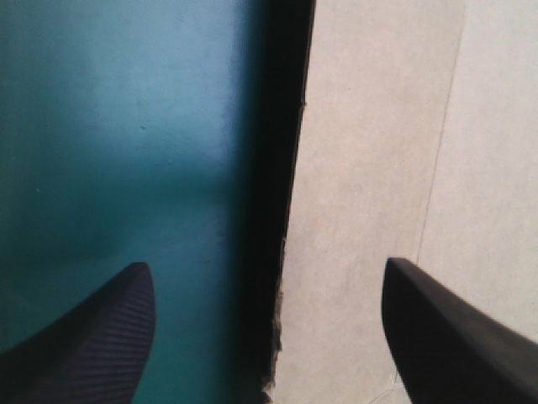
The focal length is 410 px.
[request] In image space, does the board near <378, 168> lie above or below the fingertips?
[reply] above
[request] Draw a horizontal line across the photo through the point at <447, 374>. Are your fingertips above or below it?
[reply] above
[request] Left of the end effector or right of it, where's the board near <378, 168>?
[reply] right
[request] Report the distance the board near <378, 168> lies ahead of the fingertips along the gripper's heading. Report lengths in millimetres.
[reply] approximately 66 mm
